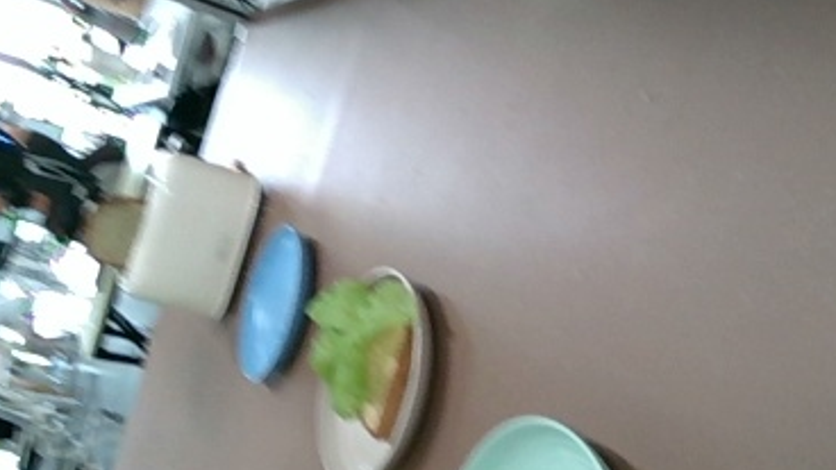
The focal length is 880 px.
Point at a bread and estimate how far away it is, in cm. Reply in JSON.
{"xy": [389, 350], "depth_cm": 75.8}
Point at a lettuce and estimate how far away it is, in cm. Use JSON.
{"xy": [348, 314], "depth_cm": 78.9}
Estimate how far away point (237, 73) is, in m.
1.795
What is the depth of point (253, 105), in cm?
159.5
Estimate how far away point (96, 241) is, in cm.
131.2
